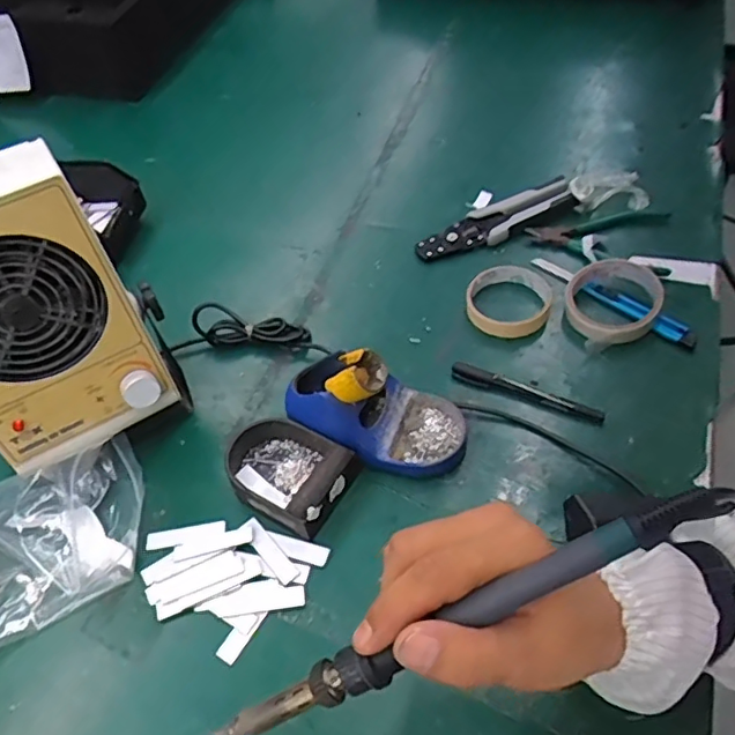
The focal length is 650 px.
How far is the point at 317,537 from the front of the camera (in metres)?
0.511

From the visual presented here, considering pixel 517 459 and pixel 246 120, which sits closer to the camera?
pixel 517 459

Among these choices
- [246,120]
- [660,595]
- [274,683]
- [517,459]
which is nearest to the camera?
[660,595]

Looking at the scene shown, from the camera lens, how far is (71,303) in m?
0.472

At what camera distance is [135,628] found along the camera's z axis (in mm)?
481

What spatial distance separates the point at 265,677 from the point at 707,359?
1.507 ft

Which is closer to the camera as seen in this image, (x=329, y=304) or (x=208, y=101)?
(x=329, y=304)

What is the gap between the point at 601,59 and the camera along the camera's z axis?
0.888 m

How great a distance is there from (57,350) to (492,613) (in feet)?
1.226

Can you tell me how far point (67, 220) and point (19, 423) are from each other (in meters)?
0.164

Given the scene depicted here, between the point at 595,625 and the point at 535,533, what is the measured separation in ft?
0.184

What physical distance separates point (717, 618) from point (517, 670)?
0.130 meters

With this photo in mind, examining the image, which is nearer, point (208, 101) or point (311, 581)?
point (311, 581)

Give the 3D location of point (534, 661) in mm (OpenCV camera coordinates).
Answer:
(71, 124, 274)

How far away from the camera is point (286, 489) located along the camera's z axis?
0.537 metres

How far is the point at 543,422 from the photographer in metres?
0.557

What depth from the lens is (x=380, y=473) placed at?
541 millimetres

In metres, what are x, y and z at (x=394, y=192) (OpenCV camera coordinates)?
(0.032, -0.207, 0.766)

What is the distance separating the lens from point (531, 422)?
561 millimetres

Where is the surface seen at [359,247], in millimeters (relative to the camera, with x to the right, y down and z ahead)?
(-8, -131, 712)

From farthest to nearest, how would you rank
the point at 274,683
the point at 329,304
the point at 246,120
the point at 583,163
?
the point at 246,120, the point at 583,163, the point at 329,304, the point at 274,683

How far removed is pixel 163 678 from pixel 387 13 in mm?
1001

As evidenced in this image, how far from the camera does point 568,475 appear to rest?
1.721 ft
